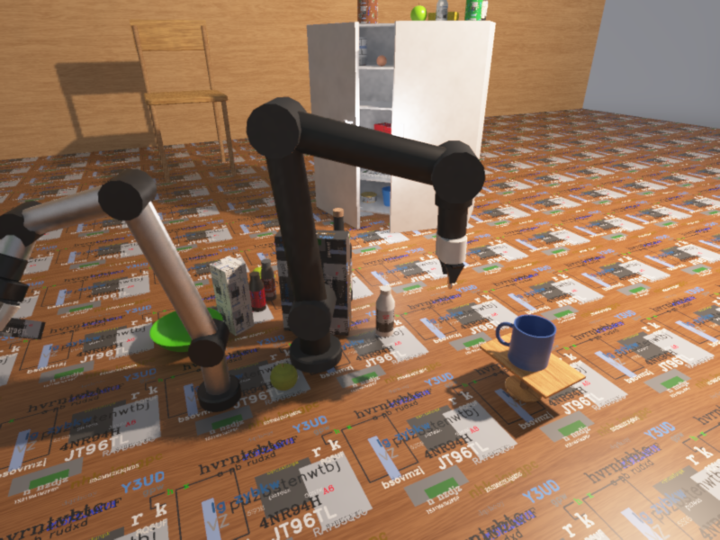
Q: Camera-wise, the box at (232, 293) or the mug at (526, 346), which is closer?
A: the mug
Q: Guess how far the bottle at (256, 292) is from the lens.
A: 1315mm
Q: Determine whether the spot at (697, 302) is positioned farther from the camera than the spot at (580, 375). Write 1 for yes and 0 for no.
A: 1
